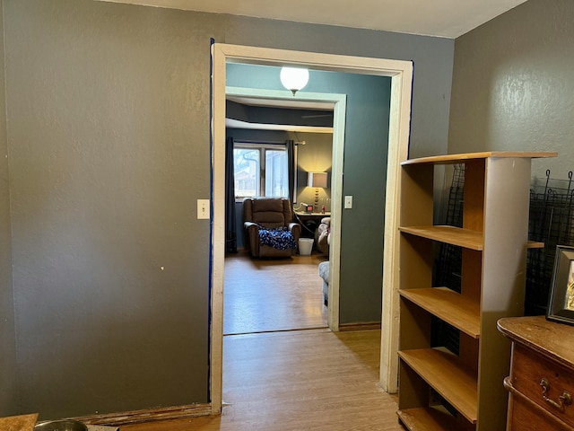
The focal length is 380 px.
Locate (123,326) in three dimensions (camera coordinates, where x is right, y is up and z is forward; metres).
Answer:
(-0.88, -0.59, 2.03)

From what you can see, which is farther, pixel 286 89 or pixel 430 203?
pixel 286 89

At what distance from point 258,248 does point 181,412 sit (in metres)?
4.22

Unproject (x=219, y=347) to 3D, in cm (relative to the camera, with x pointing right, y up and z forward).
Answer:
(-38, -74, 215)

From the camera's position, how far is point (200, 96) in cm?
201

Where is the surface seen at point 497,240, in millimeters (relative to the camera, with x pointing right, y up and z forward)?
(821, -96, 1479)

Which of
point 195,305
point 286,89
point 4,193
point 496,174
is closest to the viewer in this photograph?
point 496,174

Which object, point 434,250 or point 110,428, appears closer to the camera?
point 110,428

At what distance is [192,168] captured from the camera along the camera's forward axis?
2043 millimetres

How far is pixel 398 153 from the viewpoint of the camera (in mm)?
2322

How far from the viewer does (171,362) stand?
211 cm

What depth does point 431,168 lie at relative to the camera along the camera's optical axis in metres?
2.11

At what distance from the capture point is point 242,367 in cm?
270

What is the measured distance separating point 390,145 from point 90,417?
2301 mm

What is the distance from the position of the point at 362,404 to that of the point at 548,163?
5.39 ft

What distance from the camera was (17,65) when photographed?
1797 mm

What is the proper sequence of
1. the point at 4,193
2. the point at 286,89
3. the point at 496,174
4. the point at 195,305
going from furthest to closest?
the point at 286,89
the point at 195,305
the point at 4,193
the point at 496,174

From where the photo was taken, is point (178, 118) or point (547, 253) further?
point (178, 118)

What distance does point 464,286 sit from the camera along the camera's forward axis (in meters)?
1.99

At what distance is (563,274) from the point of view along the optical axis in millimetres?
1322

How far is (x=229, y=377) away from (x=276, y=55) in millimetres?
2060

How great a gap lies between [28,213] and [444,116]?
2392 mm

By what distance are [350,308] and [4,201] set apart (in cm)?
264
